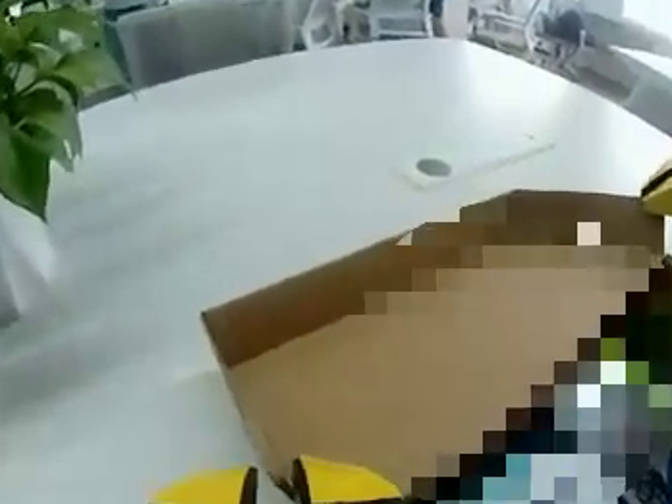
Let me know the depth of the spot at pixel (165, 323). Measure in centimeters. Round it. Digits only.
29
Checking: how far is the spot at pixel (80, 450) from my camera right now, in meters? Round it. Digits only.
0.21
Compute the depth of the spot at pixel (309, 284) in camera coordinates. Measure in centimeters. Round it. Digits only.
26
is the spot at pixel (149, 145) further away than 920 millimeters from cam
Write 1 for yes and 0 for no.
0
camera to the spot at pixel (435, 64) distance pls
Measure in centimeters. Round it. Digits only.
83
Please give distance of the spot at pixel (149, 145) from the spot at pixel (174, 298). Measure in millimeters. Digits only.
323
